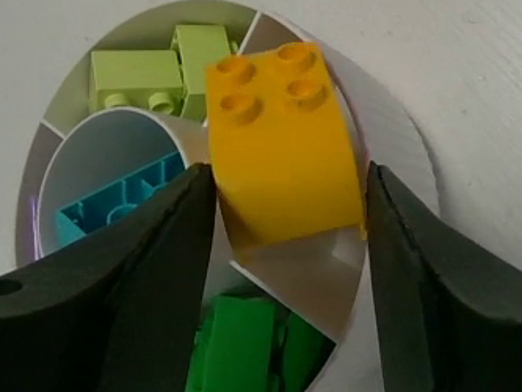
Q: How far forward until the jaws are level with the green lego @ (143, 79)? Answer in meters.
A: 0.072
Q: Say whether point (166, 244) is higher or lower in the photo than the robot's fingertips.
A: lower
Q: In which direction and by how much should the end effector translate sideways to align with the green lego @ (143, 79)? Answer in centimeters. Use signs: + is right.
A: -5.8
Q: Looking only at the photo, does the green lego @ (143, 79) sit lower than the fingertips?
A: no
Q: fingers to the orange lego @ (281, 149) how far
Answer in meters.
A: 0.012
